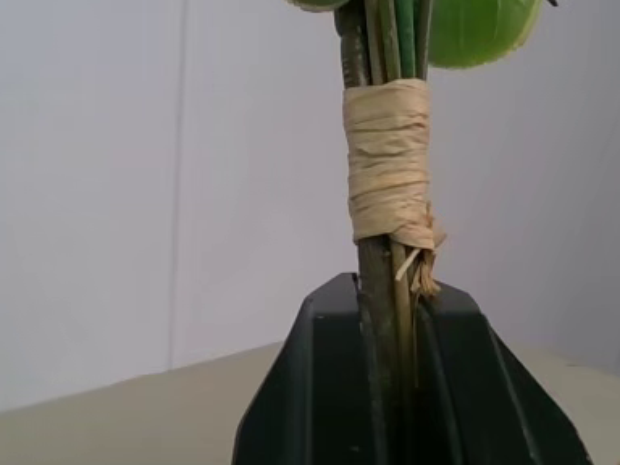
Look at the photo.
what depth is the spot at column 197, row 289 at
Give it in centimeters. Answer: 64.3
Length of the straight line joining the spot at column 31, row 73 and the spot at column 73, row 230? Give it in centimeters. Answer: 13.0
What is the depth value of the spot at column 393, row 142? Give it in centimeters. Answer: 8.8
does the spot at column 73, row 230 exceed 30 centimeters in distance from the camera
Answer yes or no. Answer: yes
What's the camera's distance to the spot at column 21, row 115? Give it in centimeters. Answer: 49.3
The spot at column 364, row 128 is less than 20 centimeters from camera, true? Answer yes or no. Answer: yes
